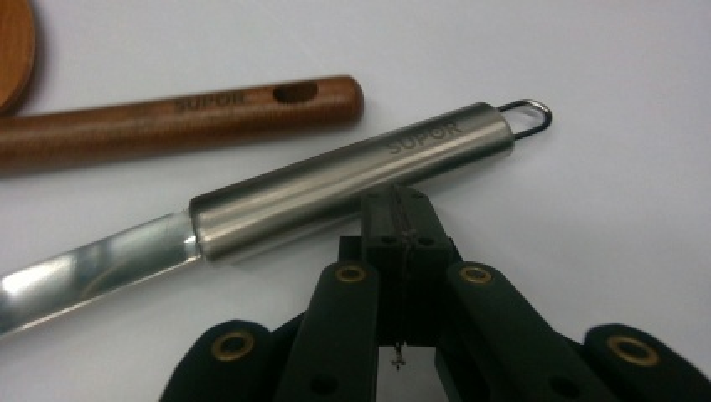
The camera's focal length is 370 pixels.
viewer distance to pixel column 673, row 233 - 5.7 in.
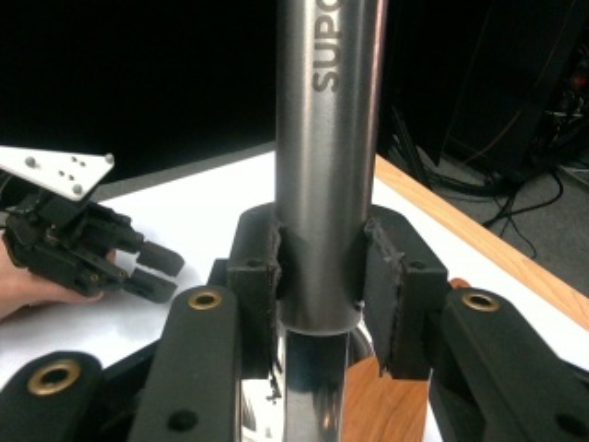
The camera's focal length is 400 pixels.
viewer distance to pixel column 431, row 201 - 21.3 in.
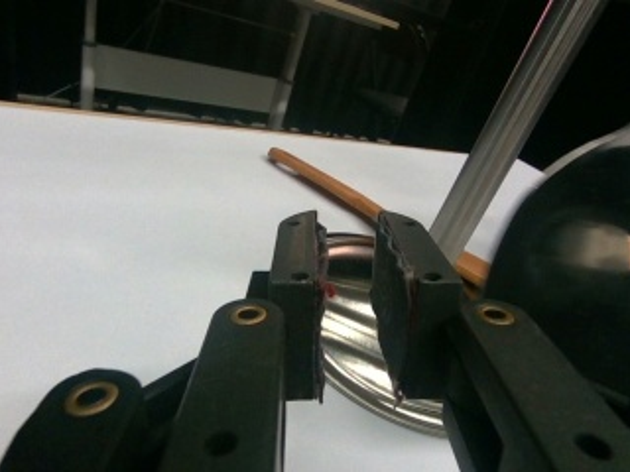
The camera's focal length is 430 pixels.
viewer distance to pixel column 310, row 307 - 3.0 in.
